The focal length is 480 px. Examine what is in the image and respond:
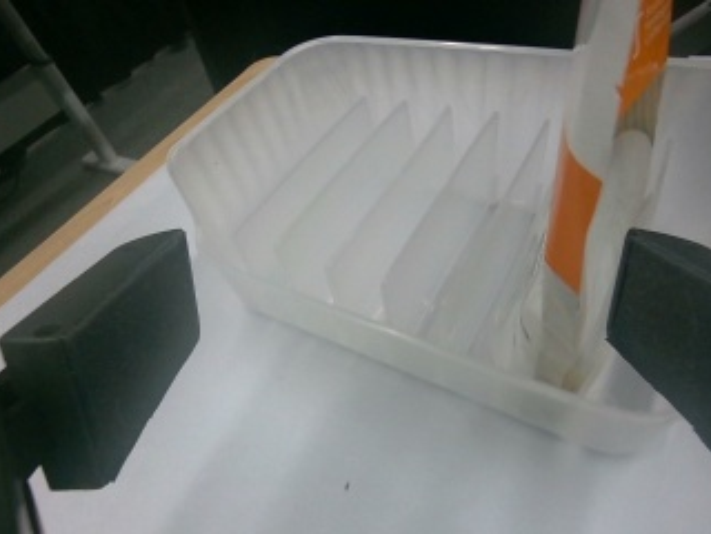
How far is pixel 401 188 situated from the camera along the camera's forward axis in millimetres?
229

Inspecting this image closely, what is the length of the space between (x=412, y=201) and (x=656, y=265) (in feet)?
0.539

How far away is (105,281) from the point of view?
0.078 metres

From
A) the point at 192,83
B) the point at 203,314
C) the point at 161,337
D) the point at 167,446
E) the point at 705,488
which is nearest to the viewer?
the point at 161,337

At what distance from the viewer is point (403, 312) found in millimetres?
210

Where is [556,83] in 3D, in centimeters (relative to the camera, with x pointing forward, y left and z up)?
(22.6, -9.6, 8.8)

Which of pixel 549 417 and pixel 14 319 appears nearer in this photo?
pixel 549 417

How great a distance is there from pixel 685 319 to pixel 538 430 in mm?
139

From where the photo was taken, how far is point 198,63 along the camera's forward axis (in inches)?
82.77

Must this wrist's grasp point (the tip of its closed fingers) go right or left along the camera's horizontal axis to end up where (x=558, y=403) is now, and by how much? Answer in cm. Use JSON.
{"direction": "right", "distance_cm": 5.9}

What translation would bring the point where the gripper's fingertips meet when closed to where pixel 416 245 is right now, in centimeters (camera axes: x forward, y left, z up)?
(9.5, -1.8, 0.4)

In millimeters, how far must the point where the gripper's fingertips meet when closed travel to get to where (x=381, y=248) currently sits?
117

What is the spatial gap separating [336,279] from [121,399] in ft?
0.428

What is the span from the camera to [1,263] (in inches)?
55.59

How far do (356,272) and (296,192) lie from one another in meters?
0.060

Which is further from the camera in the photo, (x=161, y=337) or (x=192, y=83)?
(x=192, y=83)

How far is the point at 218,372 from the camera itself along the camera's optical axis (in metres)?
0.252

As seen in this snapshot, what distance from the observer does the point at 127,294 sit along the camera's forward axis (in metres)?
0.077

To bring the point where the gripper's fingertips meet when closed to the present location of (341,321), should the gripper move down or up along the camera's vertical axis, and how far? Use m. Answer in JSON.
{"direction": "down", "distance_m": 0.027}

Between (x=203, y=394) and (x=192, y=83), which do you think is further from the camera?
(x=192, y=83)

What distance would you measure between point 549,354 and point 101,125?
2088 millimetres

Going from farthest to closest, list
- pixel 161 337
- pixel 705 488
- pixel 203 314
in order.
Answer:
1. pixel 203 314
2. pixel 705 488
3. pixel 161 337

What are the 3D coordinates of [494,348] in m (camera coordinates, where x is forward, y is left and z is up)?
(0.227, -0.066, -0.039)

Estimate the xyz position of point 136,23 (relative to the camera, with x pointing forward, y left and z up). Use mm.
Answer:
(2091, 939, 1046)

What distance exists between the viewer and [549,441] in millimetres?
197

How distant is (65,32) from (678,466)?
228.1cm

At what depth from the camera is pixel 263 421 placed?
22.9cm
